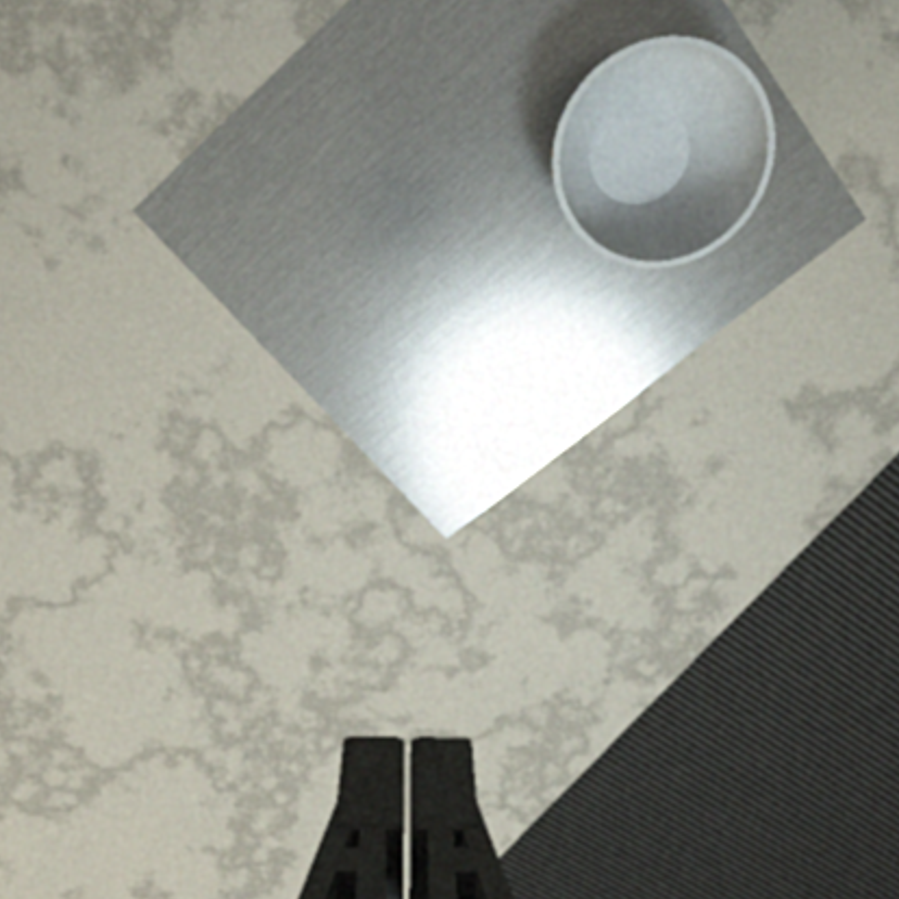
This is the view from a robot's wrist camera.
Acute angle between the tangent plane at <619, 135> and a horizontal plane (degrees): 0
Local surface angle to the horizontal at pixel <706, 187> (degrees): 54
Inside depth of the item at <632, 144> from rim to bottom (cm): 4.0
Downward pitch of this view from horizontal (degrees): 67
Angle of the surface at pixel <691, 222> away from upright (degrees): 30
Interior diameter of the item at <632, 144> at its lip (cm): 9.1
